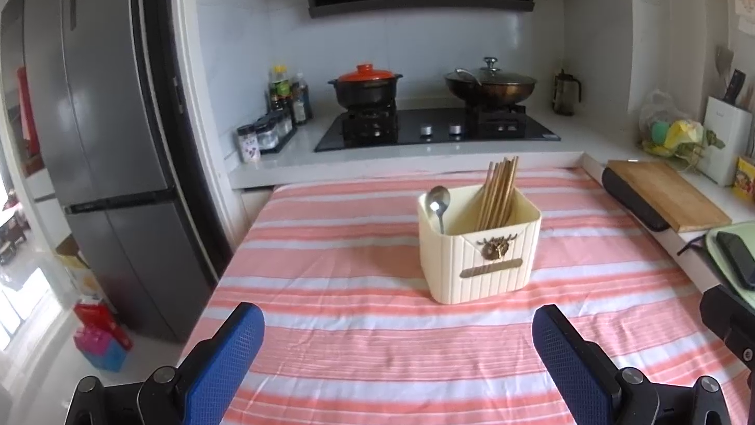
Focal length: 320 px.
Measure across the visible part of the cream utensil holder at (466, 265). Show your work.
Actual size ≈ 17.8 cm
Edges: (473, 185), (489, 296)
Size in pixels = sqrt((489 - 473)^2 + (296 - 185)^2) = 112 px
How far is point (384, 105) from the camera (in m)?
1.033
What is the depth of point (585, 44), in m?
0.987
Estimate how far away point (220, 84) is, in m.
0.785
